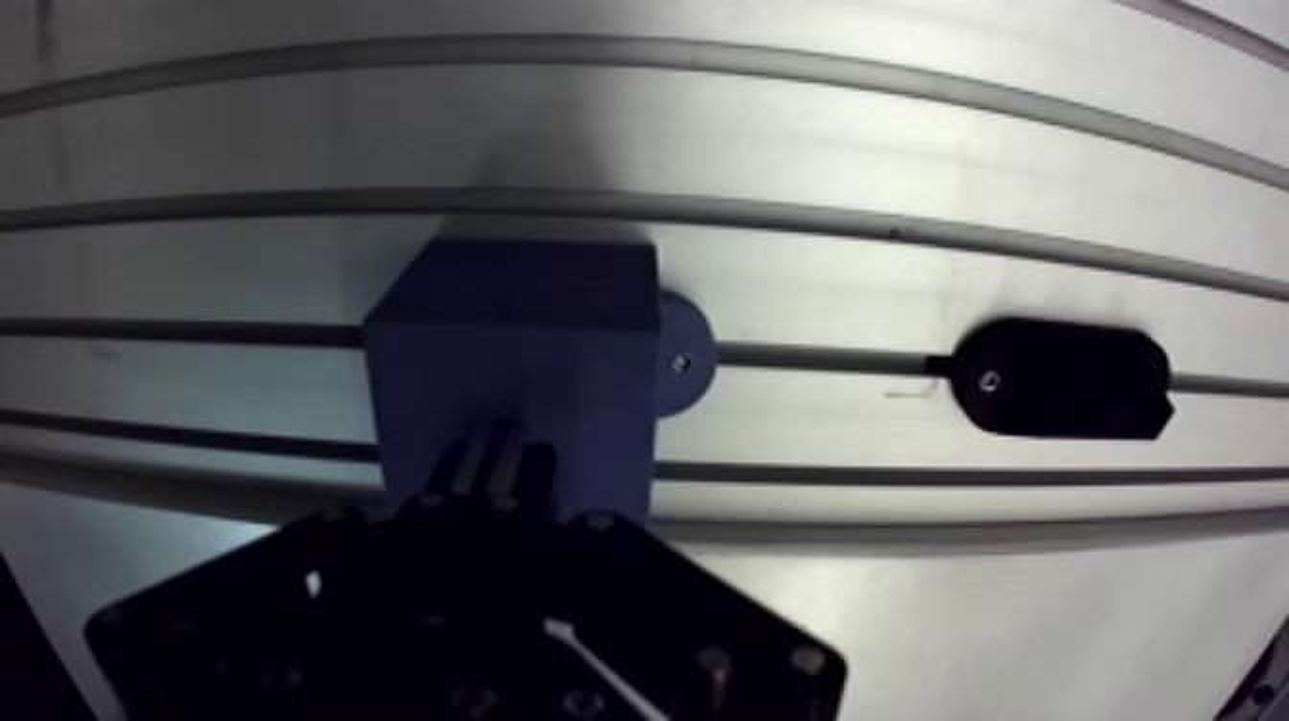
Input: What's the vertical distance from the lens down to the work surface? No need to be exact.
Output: 228 millimetres.
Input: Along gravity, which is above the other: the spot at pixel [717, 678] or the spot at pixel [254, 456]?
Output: The spot at pixel [717, 678].
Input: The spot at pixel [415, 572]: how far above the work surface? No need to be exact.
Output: 144 millimetres.
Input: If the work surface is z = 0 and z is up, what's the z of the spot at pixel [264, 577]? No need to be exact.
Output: 145 millimetres.
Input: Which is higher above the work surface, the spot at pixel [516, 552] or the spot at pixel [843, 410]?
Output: The spot at pixel [516, 552].
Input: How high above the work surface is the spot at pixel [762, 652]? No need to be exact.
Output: 159 millimetres.
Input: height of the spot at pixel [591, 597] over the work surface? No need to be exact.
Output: 136 millimetres.
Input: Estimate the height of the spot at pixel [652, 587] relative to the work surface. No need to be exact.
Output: 143 millimetres.
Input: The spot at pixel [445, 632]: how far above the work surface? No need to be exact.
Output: 158 millimetres.
